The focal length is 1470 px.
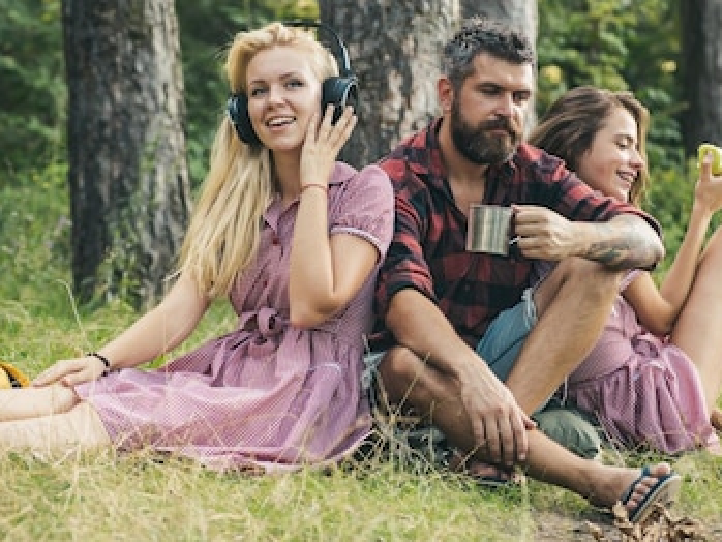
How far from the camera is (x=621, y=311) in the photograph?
5.31 m

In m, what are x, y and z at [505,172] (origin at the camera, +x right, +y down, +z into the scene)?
(0.50, -0.34, 5.04)

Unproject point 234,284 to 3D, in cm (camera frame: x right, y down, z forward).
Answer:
(-43, 4, 502)

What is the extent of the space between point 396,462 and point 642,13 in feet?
34.9

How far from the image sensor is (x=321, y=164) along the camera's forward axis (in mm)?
4745

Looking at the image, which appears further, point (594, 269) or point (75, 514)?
point (594, 269)

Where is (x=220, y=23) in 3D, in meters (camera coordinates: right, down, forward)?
(-1.50, -2.64, 15.71)

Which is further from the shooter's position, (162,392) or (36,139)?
(36,139)

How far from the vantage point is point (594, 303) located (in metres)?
4.69

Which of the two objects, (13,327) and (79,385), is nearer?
(79,385)

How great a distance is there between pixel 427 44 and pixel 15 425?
279 centimetres

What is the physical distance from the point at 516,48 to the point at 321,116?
27.4 inches

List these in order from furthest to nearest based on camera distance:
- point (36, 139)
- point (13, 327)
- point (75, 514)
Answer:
point (36, 139)
point (13, 327)
point (75, 514)

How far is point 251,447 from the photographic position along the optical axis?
4.60 meters

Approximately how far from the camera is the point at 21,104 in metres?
16.2

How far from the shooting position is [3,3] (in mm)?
14105

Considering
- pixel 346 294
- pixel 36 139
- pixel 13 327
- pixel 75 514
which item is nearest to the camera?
pixel 75 514

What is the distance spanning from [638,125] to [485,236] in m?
1.24

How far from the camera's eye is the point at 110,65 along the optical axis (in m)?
7.72

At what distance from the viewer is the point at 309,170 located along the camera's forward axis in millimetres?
4739

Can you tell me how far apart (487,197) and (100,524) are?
1.91 metres

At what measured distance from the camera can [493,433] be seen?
448 centimetres

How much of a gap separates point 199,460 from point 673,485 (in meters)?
1.41
